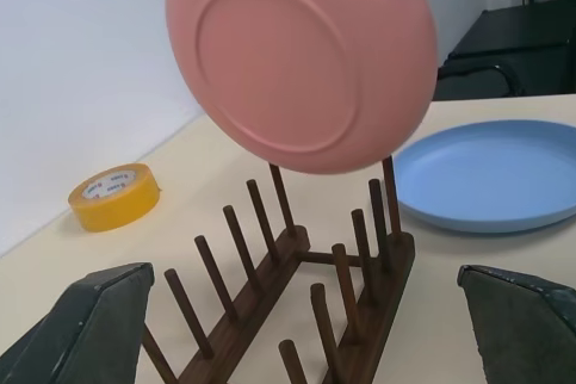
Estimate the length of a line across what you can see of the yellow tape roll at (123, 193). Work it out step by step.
Real span ≈ 10.1 cm
Edges: (77, 216), (153, 179)
Span in pixels = √((153 - 77)² + (216 - 179)²) = 85 px
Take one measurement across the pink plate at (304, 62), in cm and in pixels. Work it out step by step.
Real span ≈ 14.7 cm
Edges: (178, 62), (437, 62)
Span in pixels = 437 - 178 = 259 px
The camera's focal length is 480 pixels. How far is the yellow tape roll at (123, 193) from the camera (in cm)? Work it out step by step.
Distance = focal length · real span / span in pixels = 480 · 10.1 / 85 = 57.0 cm
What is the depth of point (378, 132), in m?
0.260
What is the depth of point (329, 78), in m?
0.246
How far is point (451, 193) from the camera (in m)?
0.435
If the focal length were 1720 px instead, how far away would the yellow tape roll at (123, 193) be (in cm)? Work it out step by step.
Distance = focal length · real span / span in pixels = 1720 · 10.1 / 85 = 204.4 cm
